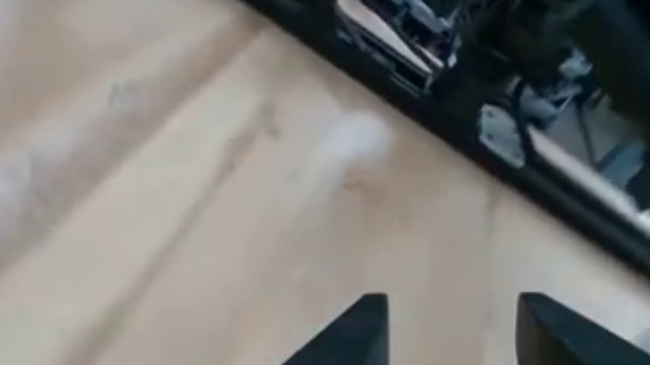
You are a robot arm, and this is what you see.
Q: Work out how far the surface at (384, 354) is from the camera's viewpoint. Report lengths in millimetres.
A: 87
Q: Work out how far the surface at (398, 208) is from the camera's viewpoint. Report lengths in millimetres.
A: 451
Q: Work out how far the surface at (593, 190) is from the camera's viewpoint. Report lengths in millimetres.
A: 652
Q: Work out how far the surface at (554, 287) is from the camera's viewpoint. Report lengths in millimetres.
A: 490
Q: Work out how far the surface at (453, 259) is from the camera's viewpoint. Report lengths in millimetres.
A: 443
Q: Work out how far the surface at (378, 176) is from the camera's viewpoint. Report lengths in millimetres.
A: 470
